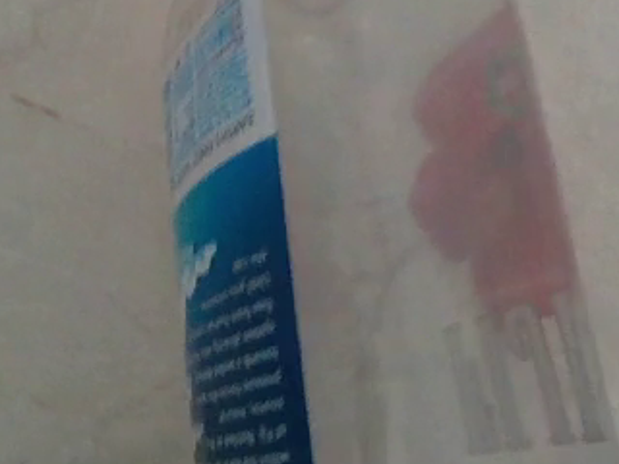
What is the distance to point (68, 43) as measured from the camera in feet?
0.522

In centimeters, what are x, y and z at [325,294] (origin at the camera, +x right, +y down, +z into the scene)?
(0.3, 1.3, 15.4)

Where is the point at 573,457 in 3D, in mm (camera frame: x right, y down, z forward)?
(55, 47, 155)

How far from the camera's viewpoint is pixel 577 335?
165 mm

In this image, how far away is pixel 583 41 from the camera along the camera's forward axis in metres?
0.195

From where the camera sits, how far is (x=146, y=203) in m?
0.151

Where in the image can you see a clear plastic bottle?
(360, 306)

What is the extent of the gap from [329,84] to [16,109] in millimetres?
66

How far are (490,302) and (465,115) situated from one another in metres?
0.045

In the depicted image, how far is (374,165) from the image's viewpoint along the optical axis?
0.167 metres

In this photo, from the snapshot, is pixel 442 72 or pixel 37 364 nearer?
pixel 37 364

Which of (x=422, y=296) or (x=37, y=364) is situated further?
(x=422, y=296)

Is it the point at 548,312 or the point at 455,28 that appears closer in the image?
the point at 548,312

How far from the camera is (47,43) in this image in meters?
0.158

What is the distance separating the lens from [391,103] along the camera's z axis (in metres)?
0.174

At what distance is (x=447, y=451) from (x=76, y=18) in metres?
0.118

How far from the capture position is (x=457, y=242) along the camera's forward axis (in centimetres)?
16.5

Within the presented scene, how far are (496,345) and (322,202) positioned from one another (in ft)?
0.156
